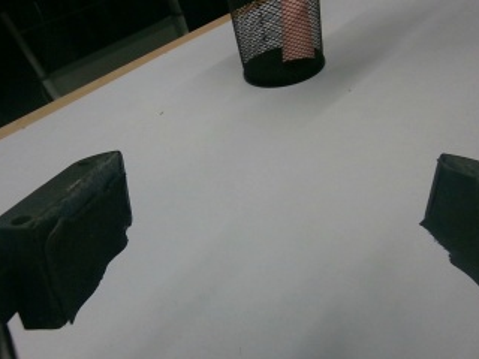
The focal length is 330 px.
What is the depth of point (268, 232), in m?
0.18
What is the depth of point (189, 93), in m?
0.34
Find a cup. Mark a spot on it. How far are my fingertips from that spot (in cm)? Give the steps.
Where the fingertips would meet: pixel (283, 185), depth ≈ 11.2 cm
Cup: pixel (277, 39), depth ≈ 29.4 cm
Ahead = object depth - fingertip depth = 29.4 - 11.2 = 18.2 cm
Right of the fingertips ≈ 1.1 cm
Down from the fingertips ≈ -12.9 cm
Straight-line distance = √(ahead² + right² + down²) = √(18.2² + 1.1² + (-12.9)²) = 22.3 cm
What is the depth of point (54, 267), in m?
0.06
